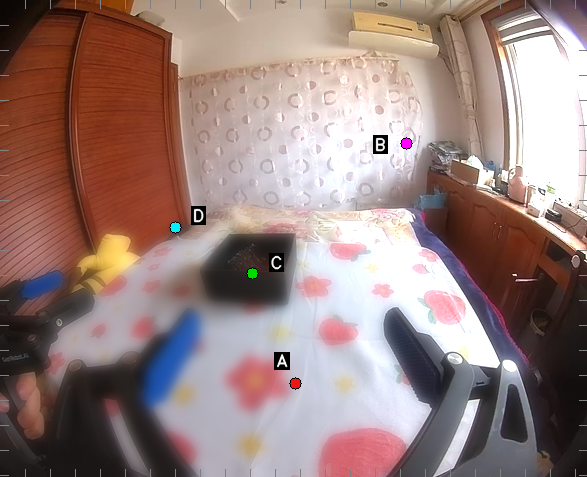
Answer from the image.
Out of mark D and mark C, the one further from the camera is mark D.
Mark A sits 0.20 metres from the camera.
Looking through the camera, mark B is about 1.78 metres away.
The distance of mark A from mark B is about 2.22 metres.
